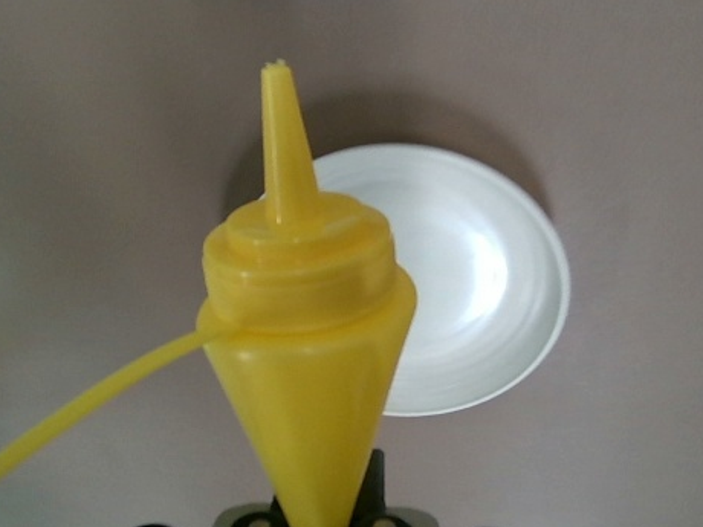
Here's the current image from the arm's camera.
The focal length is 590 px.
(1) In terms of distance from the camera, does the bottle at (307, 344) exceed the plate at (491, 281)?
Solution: No.
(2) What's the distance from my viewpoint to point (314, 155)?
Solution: The camera is 0.331 metres from point (314, 155).
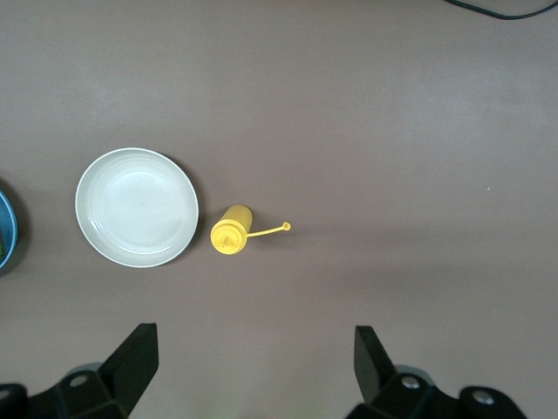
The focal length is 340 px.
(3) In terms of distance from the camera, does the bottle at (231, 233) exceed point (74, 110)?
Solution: No.
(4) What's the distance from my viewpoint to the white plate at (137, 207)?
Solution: The camera is 0.567 metres from the white plate at (137, 207).
